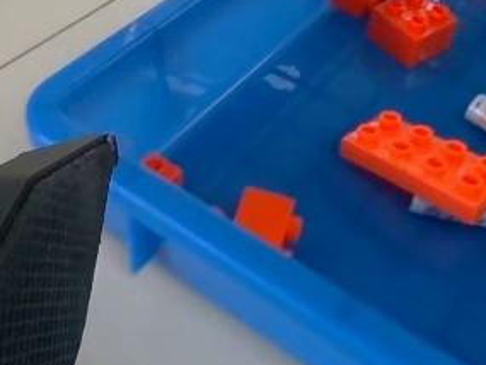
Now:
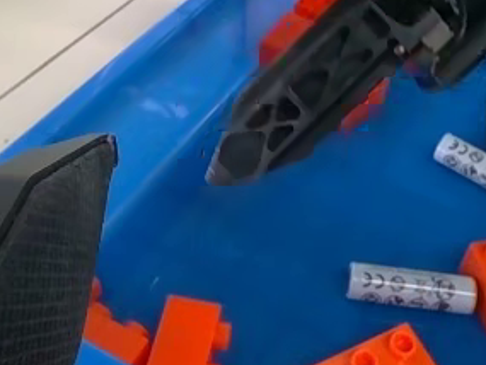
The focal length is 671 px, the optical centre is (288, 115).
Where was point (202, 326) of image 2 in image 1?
[277, 215]
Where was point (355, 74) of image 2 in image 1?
moved
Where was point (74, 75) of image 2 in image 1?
[158, 0]
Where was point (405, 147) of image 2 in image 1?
[468, 88]
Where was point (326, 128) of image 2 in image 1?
moved
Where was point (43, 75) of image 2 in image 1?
out of view
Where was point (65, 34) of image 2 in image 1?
out of view
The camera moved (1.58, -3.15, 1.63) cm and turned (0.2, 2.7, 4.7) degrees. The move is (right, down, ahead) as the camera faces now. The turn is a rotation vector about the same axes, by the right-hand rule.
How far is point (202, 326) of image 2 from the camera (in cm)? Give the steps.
Match in image 1: (277, 215)
Lens distortion: small
Without the rotation = (277, 215) rotated by (-0.2, -2.7, -4.7) degrees = (254, 219)
Shift in y = 219 - 326 = -107 px
Pixels from centre = 219 - 115 = 104 px
Depth = (focal length · move down - pixels from centre · move ahead) / shift = (671 · (-3.15) - 104 · 1.63) / (-107) = (-2113.65 - 169.52) / (-107) = -2283.17 / (-107) = 21.3 cm
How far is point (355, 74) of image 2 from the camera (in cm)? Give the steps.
Match in image 1: it moved, so can't triangulate
Depth by eye ≈ 20.4 cm
